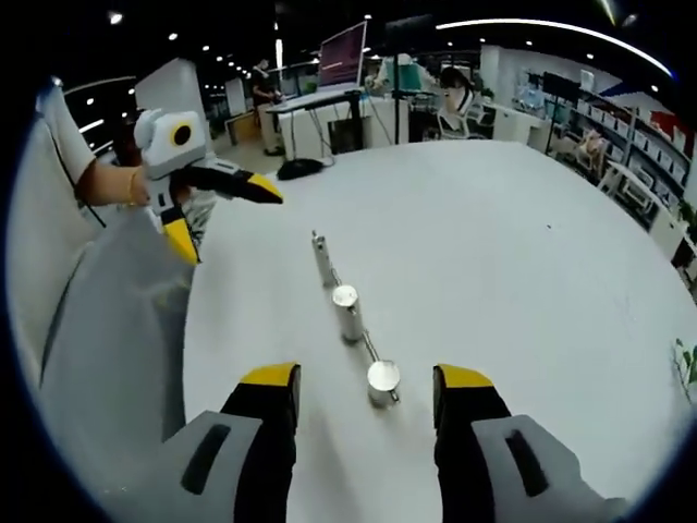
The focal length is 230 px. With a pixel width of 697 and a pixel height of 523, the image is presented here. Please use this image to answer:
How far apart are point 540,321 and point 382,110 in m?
2.092

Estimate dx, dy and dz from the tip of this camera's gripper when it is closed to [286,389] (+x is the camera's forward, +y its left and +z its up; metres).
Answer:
(-0.041, 0.035, 0.009)

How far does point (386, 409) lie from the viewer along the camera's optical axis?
160 millimetres

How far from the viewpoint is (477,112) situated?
8.594ft

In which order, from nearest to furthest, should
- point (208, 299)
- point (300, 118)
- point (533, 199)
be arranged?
point (208, 299)
point (533, 199)
point (300, 118)

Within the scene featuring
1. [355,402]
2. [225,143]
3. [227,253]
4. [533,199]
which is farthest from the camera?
[225,143]

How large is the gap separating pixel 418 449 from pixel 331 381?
95 millimetres

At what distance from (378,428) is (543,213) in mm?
461

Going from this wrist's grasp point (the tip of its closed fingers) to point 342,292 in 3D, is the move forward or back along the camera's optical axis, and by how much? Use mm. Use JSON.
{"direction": "forward", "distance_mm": 43}

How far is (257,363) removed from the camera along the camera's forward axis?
0.638 ft

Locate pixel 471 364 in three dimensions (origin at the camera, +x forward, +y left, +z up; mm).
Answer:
(178, -100, -89)

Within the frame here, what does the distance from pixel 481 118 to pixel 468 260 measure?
12.210 ft

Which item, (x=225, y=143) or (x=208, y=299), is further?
(x=225, y=143)

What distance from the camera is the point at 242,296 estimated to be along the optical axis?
0.255 metres

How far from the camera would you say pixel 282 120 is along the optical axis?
5.568ft

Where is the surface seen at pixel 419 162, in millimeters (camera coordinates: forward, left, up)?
(504, -144, 248)

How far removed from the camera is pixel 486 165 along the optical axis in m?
0.502

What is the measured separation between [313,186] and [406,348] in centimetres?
36.9

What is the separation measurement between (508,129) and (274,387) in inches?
141.58

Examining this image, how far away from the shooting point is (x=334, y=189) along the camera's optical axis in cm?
42.7

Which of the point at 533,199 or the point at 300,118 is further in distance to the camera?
the point at 300,118

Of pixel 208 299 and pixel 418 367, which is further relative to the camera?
pixel 208 299

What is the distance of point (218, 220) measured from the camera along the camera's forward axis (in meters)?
0.397

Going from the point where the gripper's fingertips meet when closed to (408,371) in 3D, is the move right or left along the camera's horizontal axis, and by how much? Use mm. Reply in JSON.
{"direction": "right", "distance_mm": 38}

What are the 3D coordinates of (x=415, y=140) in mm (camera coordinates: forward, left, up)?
(2087, -572, 1302)

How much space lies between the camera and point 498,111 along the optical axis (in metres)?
2.296

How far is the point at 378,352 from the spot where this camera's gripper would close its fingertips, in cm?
7.5
